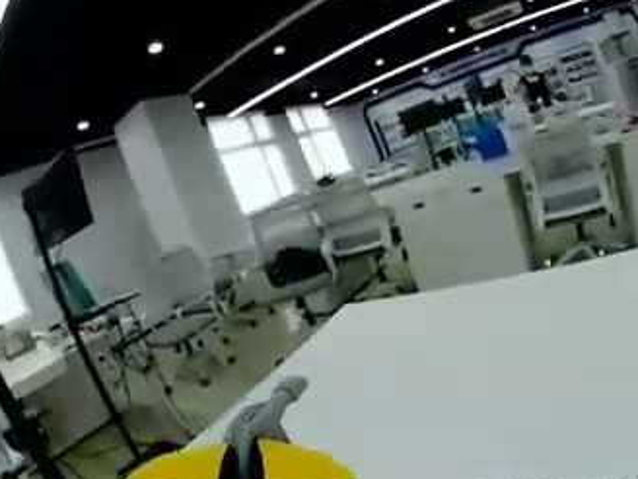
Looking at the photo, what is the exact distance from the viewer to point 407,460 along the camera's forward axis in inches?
17.37

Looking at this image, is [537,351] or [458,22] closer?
[537,351]

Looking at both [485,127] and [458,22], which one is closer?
[485,127]

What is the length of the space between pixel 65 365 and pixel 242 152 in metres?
4.17

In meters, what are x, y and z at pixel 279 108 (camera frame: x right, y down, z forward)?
(-0.519, -1.892, 5.733)

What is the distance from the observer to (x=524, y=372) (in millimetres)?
517

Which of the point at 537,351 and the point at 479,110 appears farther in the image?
the point at 479,110

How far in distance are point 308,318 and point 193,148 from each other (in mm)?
2654

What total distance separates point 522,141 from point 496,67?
13.559 ft

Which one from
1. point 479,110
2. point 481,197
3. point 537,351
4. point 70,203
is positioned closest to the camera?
point 537,351

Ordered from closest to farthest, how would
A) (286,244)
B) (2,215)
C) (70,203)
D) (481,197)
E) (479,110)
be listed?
(70,203), (481,197), (286,244), (2,215), (479,110)

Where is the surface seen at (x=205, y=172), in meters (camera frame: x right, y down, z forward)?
(-1.251, -0.762, 4.452)

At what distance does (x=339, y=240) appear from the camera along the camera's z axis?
2.86 metres

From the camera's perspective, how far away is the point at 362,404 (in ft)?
1.99

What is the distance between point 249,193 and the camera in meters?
5.39

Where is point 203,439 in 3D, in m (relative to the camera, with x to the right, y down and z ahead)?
(-0.188, 0.346, 0.633)

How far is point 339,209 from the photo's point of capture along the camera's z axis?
285.5cm

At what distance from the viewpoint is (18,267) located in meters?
3.74

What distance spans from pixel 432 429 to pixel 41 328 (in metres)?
4.64

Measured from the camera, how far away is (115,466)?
189.1cm

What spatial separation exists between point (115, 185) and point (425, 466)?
16.833ft

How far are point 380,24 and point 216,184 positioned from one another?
9.307 feet

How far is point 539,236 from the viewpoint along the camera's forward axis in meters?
2.67
